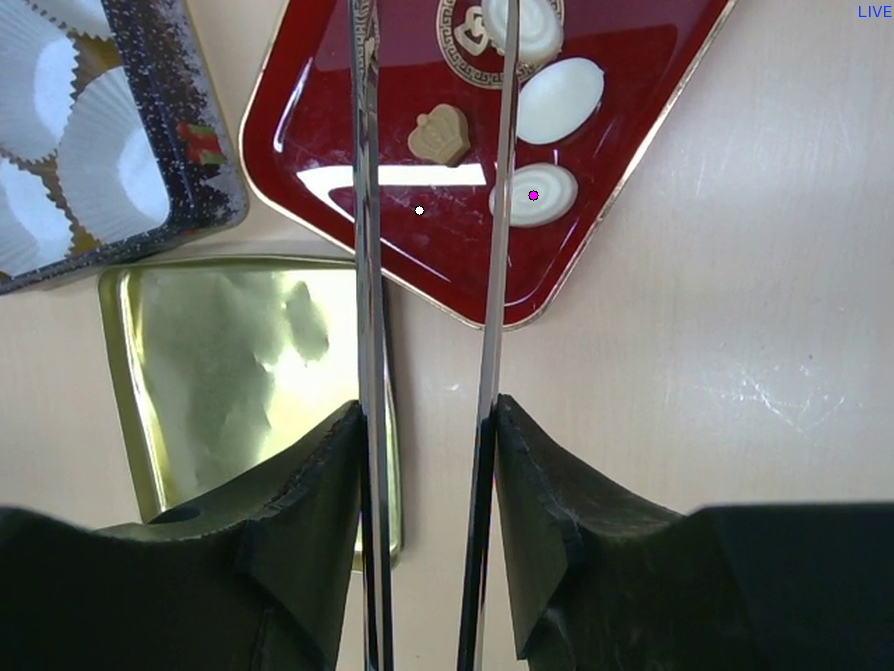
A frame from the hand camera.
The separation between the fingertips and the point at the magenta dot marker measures 124 mm.
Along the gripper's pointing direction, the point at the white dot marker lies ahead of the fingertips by 134 mm.
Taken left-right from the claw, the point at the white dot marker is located 8 mm left.
